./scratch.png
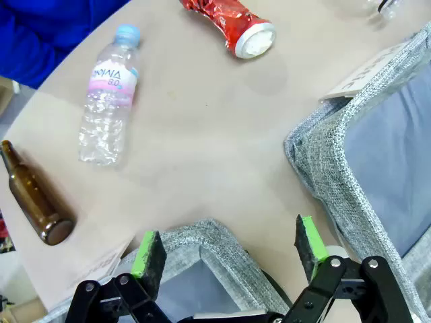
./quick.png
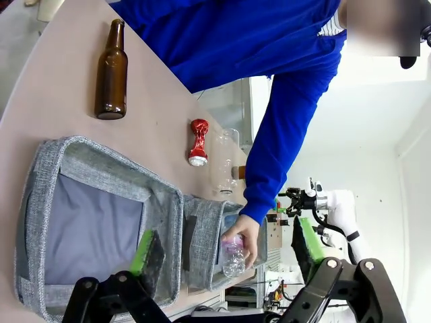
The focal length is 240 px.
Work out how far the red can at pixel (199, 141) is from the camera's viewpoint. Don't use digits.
Sixty-five centimetres
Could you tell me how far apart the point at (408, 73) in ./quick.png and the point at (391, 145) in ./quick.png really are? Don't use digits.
One hundred eighty-two centimetres
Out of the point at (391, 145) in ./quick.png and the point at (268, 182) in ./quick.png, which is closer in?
The point at (268, 182) in ./quick.png
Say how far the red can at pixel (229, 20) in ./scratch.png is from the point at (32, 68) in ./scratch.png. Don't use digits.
Thirty-three centimetres
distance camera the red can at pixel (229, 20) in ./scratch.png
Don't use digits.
Twenty-three centimetres
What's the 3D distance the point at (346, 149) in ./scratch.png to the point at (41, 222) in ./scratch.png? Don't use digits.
Thirty-five centimetres
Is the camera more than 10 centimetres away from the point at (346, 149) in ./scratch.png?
Yep
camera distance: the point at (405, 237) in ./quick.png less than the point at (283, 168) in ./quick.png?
Nope
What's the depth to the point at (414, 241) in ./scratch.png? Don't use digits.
Twenty centimetres
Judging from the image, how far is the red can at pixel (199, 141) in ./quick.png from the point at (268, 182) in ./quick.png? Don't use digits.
Twenty-two centimetres
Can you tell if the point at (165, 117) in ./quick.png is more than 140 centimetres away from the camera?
Nope
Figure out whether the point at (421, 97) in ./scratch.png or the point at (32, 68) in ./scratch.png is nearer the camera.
The point at (421, 97) in ./scratch.png
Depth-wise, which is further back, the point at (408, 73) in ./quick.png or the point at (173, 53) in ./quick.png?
The point at (408, 73) in ./quick.png
